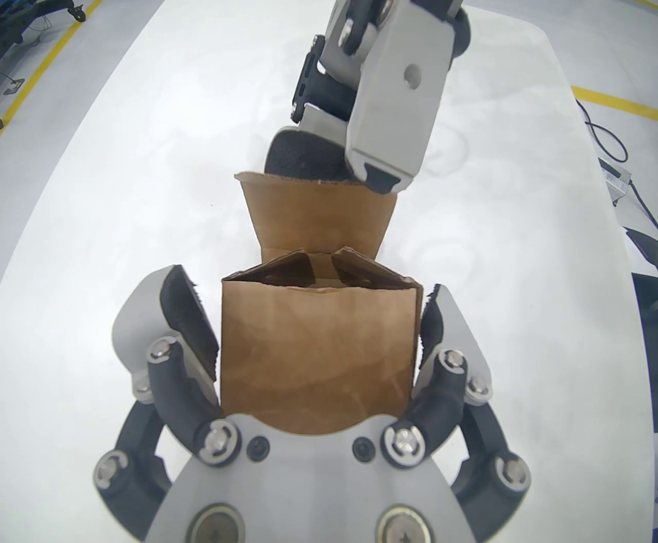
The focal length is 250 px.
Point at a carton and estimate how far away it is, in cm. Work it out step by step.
Position in the image: (321, 325)
Endpoints: (222, 298), (419, 316)
Apparent size = √((419 − 222)² + (316 − 298)²) = 198 px
True size ≈ 8.3 cm
Distance = focal length × true size ÷ apparent size = 250 × 8.3 ÷ 198 = 10.5 cm
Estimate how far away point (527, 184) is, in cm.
24.3
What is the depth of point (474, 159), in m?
0.250
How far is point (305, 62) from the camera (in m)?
0.117
